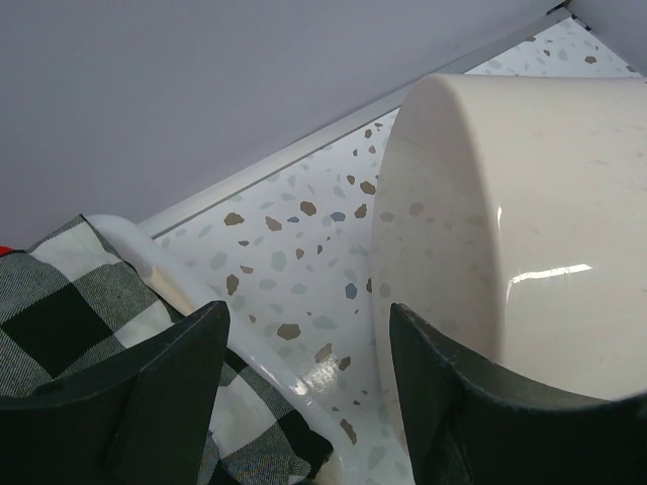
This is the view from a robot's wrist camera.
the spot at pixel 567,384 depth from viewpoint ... 5.6 in.
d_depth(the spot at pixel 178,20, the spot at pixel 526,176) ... 4.5 in.
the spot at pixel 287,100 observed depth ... 16.0 in.
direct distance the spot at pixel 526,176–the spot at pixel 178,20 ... 9.7 in.
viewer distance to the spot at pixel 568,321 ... 5.5 in.
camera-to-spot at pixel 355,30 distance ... 15.1 in.
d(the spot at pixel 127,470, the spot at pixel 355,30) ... 15.9 in.
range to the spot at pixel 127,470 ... 2.9 in.
